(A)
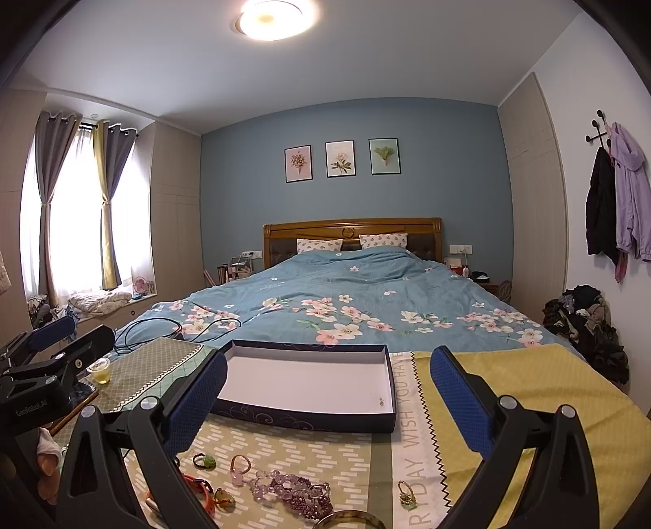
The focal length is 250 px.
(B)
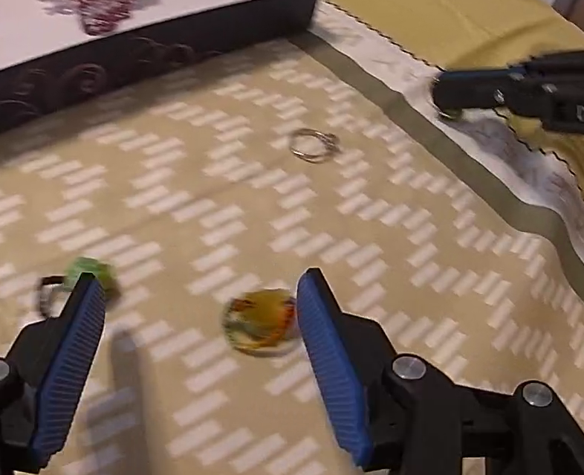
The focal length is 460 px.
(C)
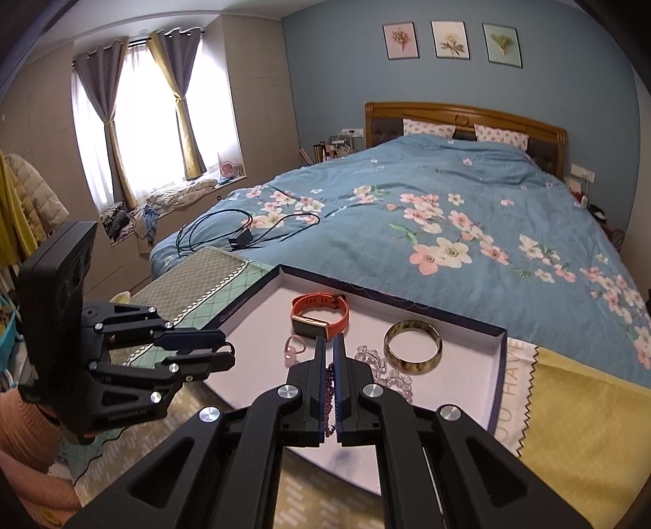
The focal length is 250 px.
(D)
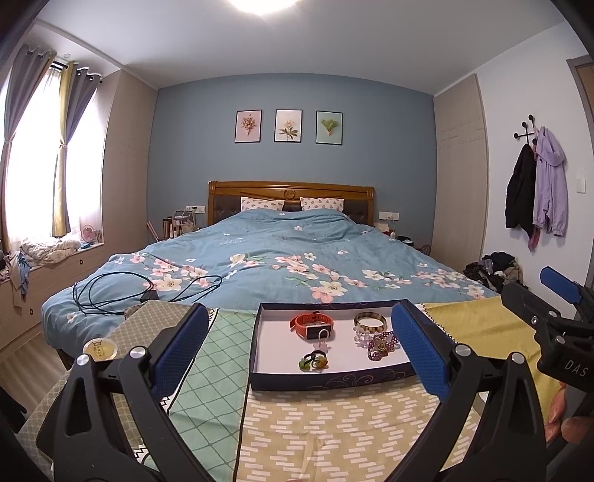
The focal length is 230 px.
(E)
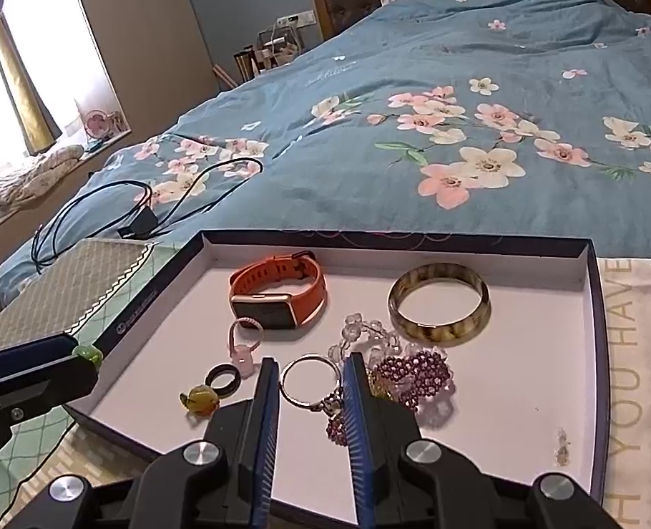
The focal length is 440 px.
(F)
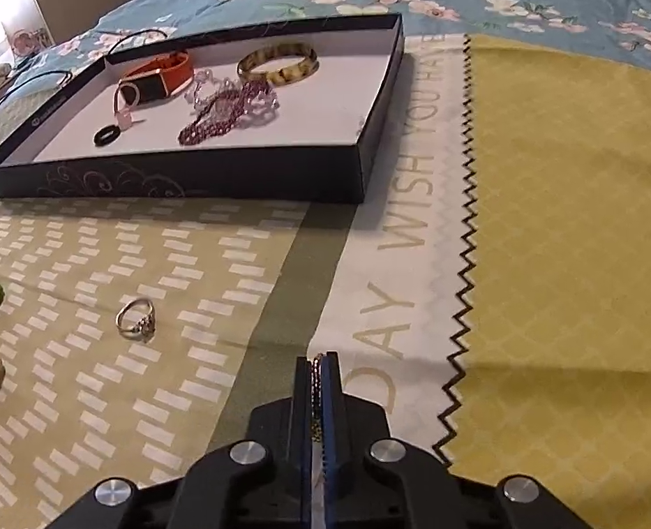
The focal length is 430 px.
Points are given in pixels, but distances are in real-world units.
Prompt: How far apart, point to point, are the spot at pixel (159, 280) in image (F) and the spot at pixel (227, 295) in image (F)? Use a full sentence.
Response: Going straight from the spot at pixel (159, 280) in image (F) to the spot at pixel (227, 295) in image (F) covers 0.04 m.

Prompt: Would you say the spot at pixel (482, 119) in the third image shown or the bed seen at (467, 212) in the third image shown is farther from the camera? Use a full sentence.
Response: Comparing how far the spot at pixel (482, 119) in the third image shown and the bed seen at (467, 212) in the third image shown are from the camera, the farther is the spot at pixel (482, 119) in the third image shown.

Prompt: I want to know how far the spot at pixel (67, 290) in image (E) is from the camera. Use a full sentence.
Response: The z-distance from the camera to the spot at pixel (67, 290) in image (E) is 0.40 m.

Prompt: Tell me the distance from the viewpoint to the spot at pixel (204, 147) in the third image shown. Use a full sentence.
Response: From the lens, the spot at pixel (204, 147) in the third image shown is about 2.07 m away.

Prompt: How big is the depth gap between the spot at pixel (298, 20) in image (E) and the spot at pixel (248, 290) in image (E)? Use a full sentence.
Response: The camera's distance to the spot at pixel (298, 20) in image (E) is greater than its distance to the spot at pixel (248, 290) in image (E) by 1.97 m.

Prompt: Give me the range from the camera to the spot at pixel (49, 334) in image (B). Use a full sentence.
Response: The distance from the camera to the spot at pixel (49, 334) in image (B) is 0.08 m.

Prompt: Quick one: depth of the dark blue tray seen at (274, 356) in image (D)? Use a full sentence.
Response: The photo places the dark blue tray seen at (274, 356) in image (D) at a depth of 0.30 m.

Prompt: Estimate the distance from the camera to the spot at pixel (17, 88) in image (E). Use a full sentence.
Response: The range from the camera to the spot at pixel (17, 88) in image (E) is 1.87 m.

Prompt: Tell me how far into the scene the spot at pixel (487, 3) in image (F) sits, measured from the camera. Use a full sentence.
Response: The spot at pixel (487, 3) in image (F) lies at roughly 0.65 m from the camera.

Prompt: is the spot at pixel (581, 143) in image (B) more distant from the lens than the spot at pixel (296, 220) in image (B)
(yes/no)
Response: Yes

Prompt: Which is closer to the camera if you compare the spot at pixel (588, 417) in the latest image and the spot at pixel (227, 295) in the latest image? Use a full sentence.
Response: Of the spot at pixel (588, 417) in the latest image and the spot at pixel (227, 295) in the latest image, the one in front from the camera's view is the spot at pixel (588, 417) in the latest image.

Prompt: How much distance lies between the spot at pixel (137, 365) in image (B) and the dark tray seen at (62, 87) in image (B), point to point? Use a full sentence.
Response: A string stretched from the spot at pixel (137, 365) in image (B) to the dark tray seen at (62, 87) in image (B) would measure 0.12 m.

